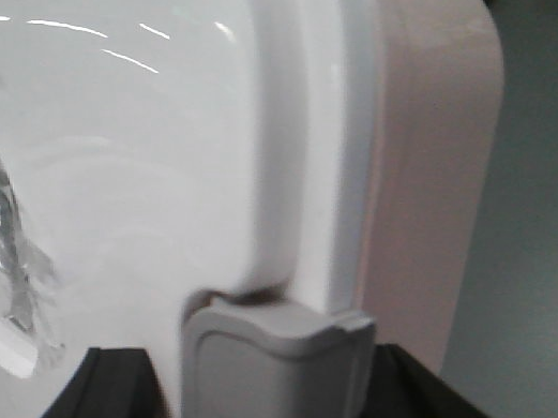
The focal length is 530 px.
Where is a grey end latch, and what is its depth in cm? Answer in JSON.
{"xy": [269, 405], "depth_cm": 8.3}
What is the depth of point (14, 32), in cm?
11.8
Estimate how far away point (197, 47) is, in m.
0.082
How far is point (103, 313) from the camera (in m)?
0.125
